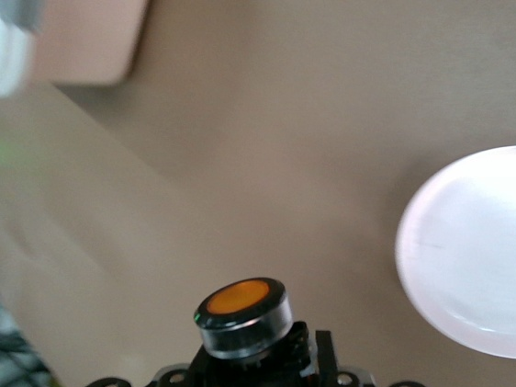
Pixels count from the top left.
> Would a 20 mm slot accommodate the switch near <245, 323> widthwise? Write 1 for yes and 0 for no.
0
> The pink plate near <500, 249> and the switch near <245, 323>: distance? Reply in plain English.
The switch near <245, 323> lies at a distance from the pink plate near <500, 249> of about 10.7 in.
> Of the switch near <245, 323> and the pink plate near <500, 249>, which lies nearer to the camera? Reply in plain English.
Between the pink plate near <500, 249> and the switch near <245, 323>, the nearer to the camera turns out to be the switch.
